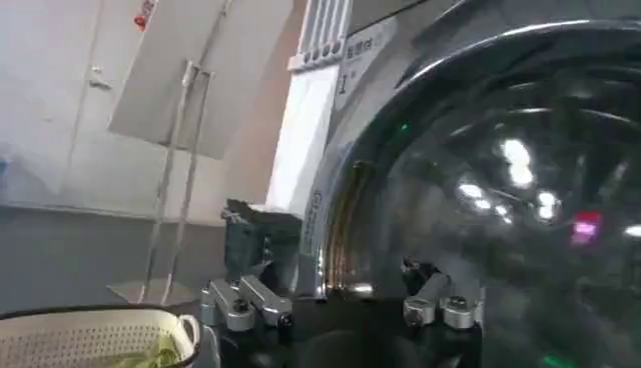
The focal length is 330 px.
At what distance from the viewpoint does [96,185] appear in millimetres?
2780

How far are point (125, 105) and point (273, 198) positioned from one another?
1183mm

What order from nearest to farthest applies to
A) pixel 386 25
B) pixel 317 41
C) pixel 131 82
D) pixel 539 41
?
pixel 539 41 < pixel 386 25 < pixel 131 82 < pixel 317 41

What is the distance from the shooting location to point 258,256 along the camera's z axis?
5.856 feet

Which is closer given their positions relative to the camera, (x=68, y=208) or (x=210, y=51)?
(x=210, y=51)

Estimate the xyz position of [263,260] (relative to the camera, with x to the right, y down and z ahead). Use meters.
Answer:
(-0.331, 0.382, 1.813)

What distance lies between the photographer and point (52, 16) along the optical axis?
2482mm

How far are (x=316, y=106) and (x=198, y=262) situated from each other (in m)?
1.21

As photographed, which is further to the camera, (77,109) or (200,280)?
(77,109)

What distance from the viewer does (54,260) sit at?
1.63 meters

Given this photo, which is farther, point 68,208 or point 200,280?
point 68,208

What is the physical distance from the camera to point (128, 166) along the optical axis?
2.90m

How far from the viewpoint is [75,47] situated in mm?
2579

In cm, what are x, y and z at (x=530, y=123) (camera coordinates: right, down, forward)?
(20.8, -6.8, 33.3)

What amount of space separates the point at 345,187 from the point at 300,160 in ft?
5.47

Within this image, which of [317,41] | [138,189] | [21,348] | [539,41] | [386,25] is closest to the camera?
[539,41]

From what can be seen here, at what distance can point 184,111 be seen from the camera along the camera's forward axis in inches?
58.96

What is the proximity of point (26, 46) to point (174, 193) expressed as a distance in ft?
4.91

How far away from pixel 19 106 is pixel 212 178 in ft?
4.87

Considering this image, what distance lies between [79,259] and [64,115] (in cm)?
153.6

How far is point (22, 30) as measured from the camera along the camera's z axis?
2.42 metres

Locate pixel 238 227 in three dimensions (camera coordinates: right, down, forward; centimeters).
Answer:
(-47.4, 20.4, 183.6)

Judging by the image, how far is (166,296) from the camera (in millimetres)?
1465
